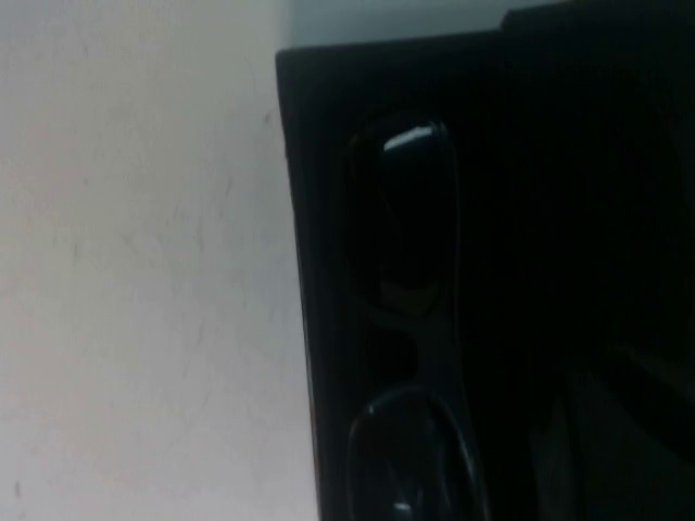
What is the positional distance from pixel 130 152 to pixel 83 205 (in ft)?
0.08

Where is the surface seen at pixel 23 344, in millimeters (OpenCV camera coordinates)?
(-102, 25, 213)

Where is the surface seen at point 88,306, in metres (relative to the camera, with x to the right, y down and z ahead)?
(-0.081, 0.013, 0.212)

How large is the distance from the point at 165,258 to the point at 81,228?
2.9 cm

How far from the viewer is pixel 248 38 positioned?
0.693 feet

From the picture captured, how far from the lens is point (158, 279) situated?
212 mm

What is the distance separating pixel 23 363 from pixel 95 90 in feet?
0.30

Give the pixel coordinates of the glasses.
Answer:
(406, 314)

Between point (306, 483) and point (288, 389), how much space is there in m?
0.03

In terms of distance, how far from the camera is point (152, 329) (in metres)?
0.21

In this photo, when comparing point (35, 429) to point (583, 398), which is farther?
point (35, 429)

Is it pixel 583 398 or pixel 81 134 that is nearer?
pixel 583 398

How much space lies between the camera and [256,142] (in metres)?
0.21

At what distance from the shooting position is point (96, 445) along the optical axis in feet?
0.69

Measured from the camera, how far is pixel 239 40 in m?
0.21

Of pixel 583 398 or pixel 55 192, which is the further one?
pixel 55 192

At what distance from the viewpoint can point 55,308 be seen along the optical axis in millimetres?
213

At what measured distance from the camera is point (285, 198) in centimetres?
21.0
